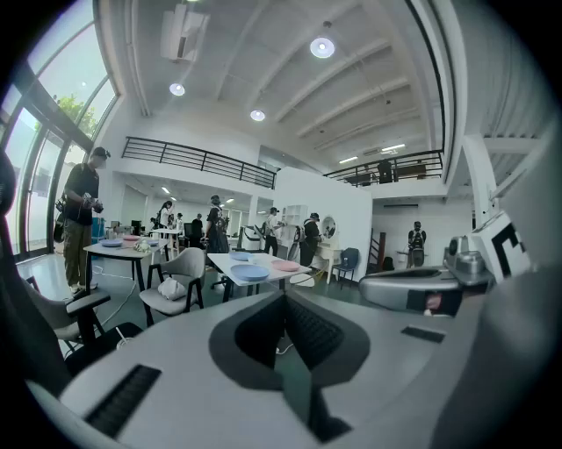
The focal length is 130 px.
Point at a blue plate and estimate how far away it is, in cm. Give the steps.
Location: (250, 273)
Edges: (231, 270), (268, 275)
Size in pixels = √((268 - 231)² + (275 - 270)²) = 37 px
True size ≈ 23.3 cm
Distance = focal length × true size / size in pixels = 130 × 23.3 / 37 = 81.9 cm
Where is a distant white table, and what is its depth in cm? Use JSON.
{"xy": [230, 260], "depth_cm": 105.3}
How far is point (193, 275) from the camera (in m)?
1.020
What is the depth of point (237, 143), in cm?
481.3
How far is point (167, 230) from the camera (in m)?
2.643
